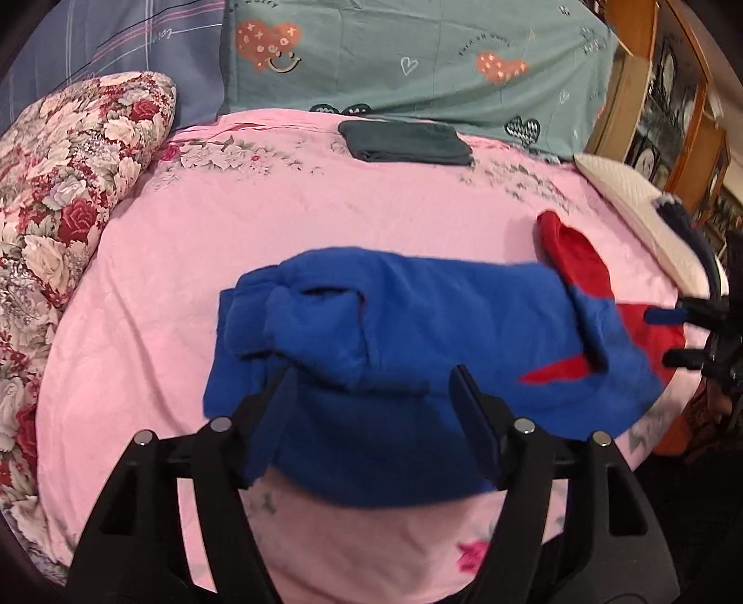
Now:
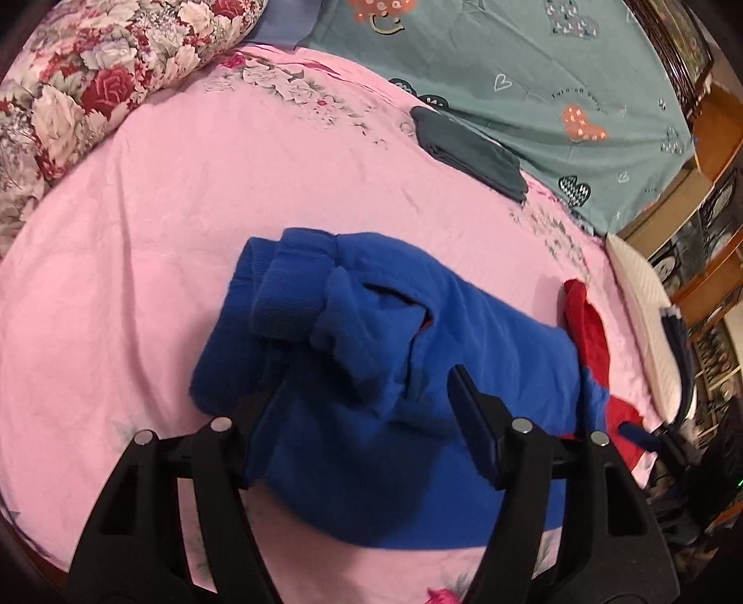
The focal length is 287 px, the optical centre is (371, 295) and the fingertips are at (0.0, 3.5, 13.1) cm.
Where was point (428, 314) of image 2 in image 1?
[360, 295]
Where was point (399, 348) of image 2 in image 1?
[347, 329]
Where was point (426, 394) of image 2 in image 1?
[388, 360]
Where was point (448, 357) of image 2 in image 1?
[398, 324]
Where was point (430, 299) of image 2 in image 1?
[359, 283]
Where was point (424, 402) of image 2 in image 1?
[389, 367]
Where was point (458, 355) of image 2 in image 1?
[406, 319]
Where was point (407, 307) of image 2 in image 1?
[338, 296]
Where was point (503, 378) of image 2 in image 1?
[471, 327]
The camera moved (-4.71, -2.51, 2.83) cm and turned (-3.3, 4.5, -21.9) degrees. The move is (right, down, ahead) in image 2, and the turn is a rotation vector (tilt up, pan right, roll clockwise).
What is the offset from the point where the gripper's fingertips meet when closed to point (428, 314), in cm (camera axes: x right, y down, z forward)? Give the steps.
Same point in image 1: (360, 295)
Lens distortion: small
Corrected for the turn = (360, 295) rotated by (3.3, -4.5, 21.9) degrees = (342, 270)
Parallax in x = 342 - 428 = -86 px
Pixels from centre = 342 - 371 = -29 px
Depth = (focal length * move right - pixels from centre * move ahead) / parallax = (287 * (-4.71) - (-29) * 2.83) / (-86) = (-1351.77 - (-82.07)) / (-86) = -1269.7 / (-86) = 14.8 cm
Right of the camera = (x - centre x) * depth / focal length = (428 - 371) * 14.8 / 287 = 2.9 cm
Down from the camera = (y - centre y) * depth / focal length = (314 - 295) * 14.8 / 287 = 1.0 cm
Offset = (right, down, depth) - fingertips = (2.9, 1.0, 14.8) - (0.0, 3.5, 13.1) = (2.9, -2.5, 1.7) cm
Would closing now pinch that exact spot? no
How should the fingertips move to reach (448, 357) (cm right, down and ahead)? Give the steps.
Same point in image 1: (398, 324)
Lens distortion: small
Corrected for the turn = (398, 324) rotated by (3.3, -4.5, 21.9) degrees = (366, 311)
Parallax in x = 366 - 448 = -82 px
Pixels from centre = 366 - 371 = -5 px
Depth = (focal length * move right - pixels from centre * move ahead) / parallax = (287 * (-4.71) - (-5) * 2.83) / (-82) = (-1351.77 - (-14.15)) / (-82) = -1337.62 / (-82) = 16.3 cm
Right of the camera ~ 4.6 cm
Down from the camera ~ 3.7 cm
Offset = (right, down, depth) - fingertips = (4.6, 3.7, 16.3) - (0.0, 3.5, 13.1) = (4.6, 0.2, 3.2) cm
Would closing now pinch that exact spot? no
